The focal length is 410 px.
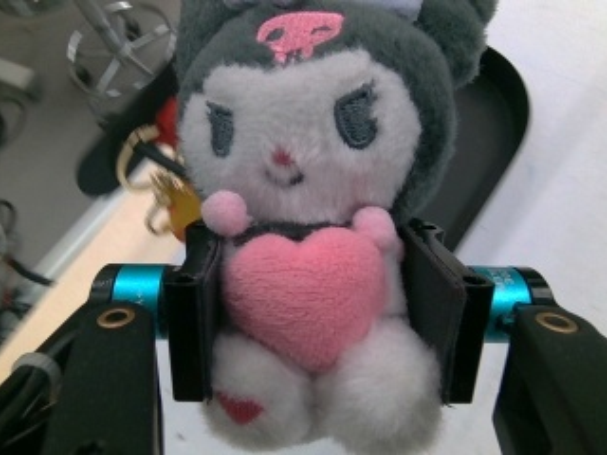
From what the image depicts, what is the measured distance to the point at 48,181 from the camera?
1104 mm

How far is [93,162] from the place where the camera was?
0.144 metres

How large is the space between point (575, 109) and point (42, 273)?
3.706ft

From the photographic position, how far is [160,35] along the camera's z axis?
1123 millimetres

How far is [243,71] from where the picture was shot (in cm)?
6.9

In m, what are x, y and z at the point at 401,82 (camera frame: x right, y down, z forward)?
(0.016, -0.024, 0.069)

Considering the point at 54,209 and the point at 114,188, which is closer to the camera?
the point at 114,188

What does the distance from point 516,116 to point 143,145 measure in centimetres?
28.7

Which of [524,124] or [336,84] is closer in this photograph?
[336,84]

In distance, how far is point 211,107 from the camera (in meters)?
0.072

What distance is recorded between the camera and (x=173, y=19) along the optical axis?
4.025 ft

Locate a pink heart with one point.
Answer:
(308,296)

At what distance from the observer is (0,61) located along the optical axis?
3.887 ft

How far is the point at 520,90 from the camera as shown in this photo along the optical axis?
1.038ft

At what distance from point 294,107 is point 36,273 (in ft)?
3.826

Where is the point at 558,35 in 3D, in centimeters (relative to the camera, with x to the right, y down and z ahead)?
(21.1, -16.0, 35.8)

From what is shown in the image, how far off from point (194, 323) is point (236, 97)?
39 mm

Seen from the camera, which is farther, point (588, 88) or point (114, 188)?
point (588, 88)
